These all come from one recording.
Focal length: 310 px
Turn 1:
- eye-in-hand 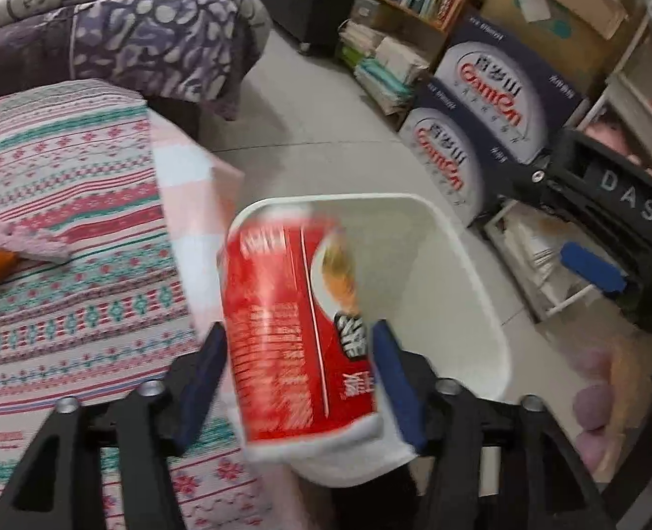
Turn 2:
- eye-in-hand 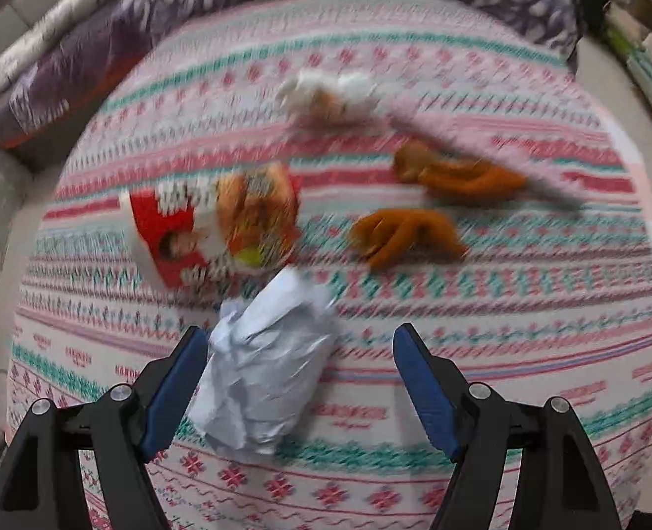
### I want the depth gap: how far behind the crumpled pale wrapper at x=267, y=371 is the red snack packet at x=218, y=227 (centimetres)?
approximately 2.0 cm

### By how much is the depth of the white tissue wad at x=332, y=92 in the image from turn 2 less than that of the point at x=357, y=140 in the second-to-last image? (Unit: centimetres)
62.4 cm

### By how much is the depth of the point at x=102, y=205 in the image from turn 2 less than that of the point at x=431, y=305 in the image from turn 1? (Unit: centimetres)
11.4 cm

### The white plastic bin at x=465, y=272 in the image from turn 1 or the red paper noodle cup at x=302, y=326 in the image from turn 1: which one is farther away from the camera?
the white plastic bin

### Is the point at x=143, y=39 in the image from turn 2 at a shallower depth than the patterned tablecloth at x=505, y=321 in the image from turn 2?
no

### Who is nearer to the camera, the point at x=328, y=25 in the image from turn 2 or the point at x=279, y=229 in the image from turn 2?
the point at x=279, y=229 in the image from turn 2

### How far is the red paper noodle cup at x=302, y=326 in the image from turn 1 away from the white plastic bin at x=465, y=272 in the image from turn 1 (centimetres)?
approximately 24.0 cm

